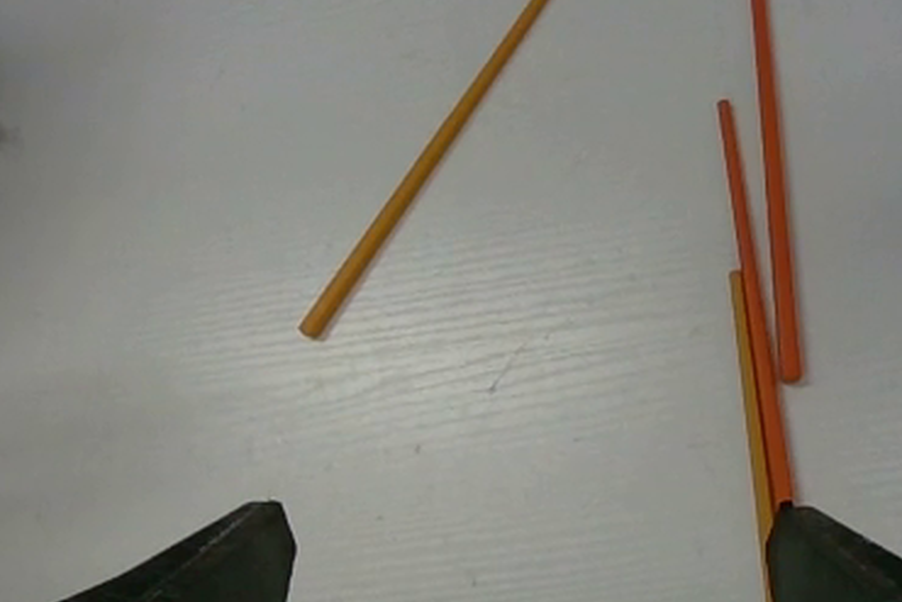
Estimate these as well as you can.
(1) Is the gripper located right or left of the yellow-orange chopstick located at column 332, row 296 in the camera view?
a: right b: left
Solution: a
(2) Hey, the gripper's getting a bit close to the orange chopstick located at column 778, row 198 — which way should it scoot sideways to line up?
a: left b: right
Solution: b
(3) Would moving the gripper ahead by 40 cm leave its fingertips short of the orange chopstick located at column 778, row 198?
a: No b: Yes
Solution: a
(4) On screen, must the yellow-orange chopstick located at column 332, row 296 move down or up to reach the orange chopstick located at column 778, row 198?
a: down b: up
Solution: b
